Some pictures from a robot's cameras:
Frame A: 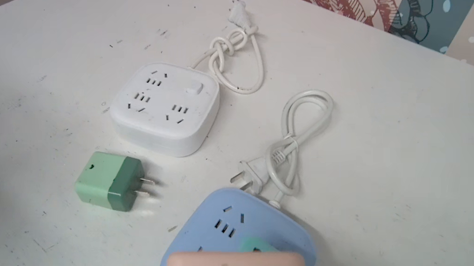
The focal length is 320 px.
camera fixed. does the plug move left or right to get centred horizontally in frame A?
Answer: right
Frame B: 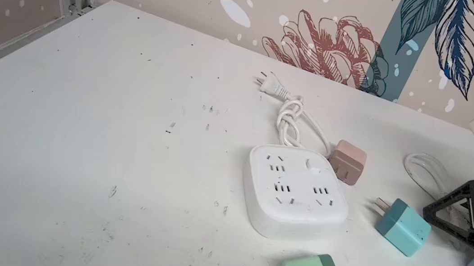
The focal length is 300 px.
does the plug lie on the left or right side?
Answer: right
